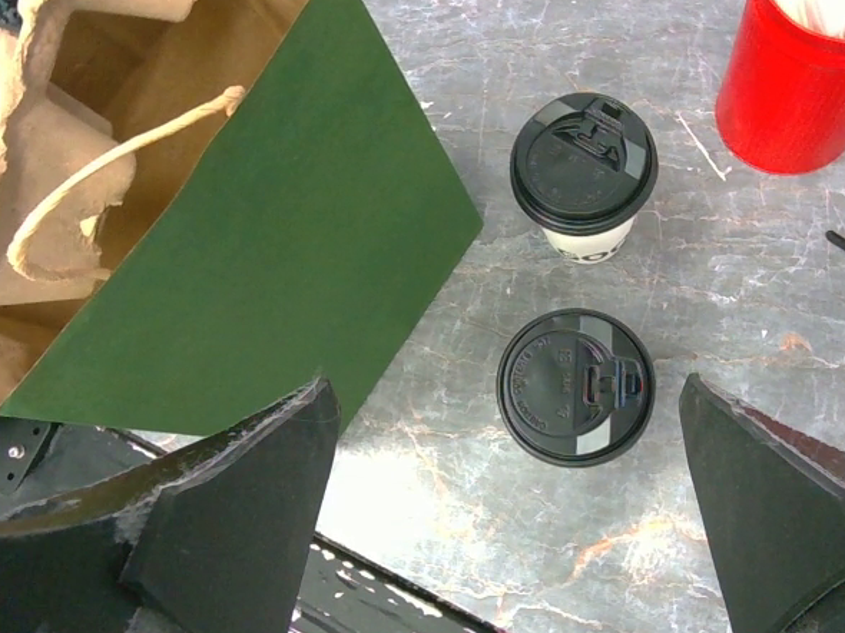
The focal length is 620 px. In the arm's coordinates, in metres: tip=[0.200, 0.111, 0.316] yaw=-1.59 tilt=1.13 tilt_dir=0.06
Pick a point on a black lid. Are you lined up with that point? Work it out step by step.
Black lid: at (573, 378)
Spot straight below the gripper: (566, 439)
Gap right in the image ≈ 0.005 m
Gap up in the image ≈ 0.032 m
Image right, in the arm's axes = (cos(yaw), sin(yaw)) = (cos(-1.59), sin(-1.59)) = (-0.019, -1.000)
Image up, in the arm's axes = (-sin(yaw), cos(yaw)) = (1.000, -0.019)
Move = gap right · image right + gap up · image up = 0.005 · (-0.019, -1.000) + 0.032 · (1.000, -0.019) = (0.032, -0.006) m
New position = tip + move = (0.200, 0.111) + (0.032, -0.006) = (0.232, 0.105) m
Distance to move = √(0.032² + (-0.006)²) = 0.033 m
Lined up (within 0.02 m)? 0.033 ≥ 0.02, so no
